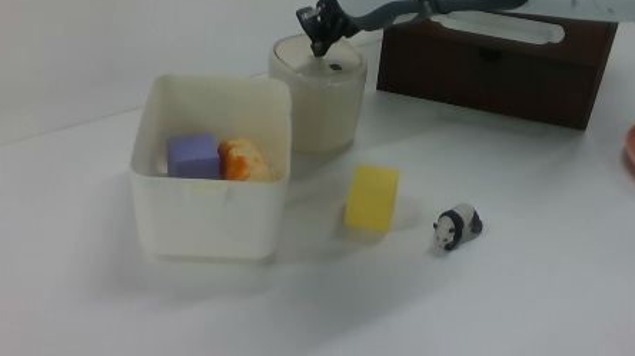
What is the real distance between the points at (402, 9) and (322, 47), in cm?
34.6
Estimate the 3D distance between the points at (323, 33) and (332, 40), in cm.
2.8
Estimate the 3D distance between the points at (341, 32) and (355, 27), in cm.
2.6
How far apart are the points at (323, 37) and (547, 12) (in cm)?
44.6
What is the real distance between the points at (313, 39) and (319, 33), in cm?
1.2
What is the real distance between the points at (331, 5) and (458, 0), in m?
0.320
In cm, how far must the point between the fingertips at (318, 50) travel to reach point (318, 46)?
2.4
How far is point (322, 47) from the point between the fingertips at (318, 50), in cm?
2.6
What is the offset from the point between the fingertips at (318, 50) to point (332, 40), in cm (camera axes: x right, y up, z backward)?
2.1, 1.1, 2.9
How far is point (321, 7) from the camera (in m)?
1.135
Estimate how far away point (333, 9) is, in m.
1.130
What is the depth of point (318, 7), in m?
1.136
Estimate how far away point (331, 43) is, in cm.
121.2
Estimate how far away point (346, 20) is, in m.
1.171
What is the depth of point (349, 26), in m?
1.176
